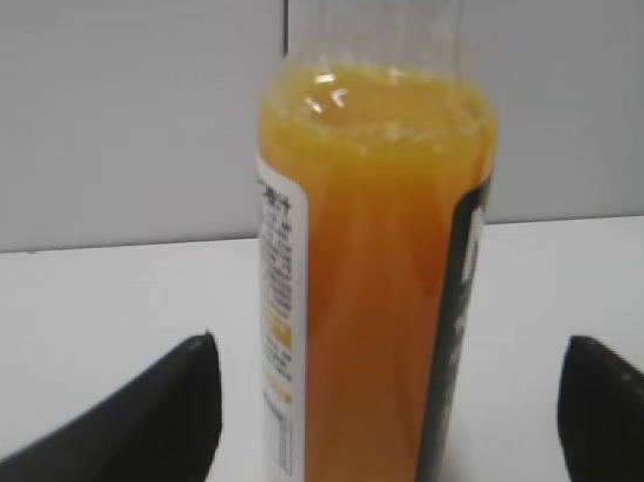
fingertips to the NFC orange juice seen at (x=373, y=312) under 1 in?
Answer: yes
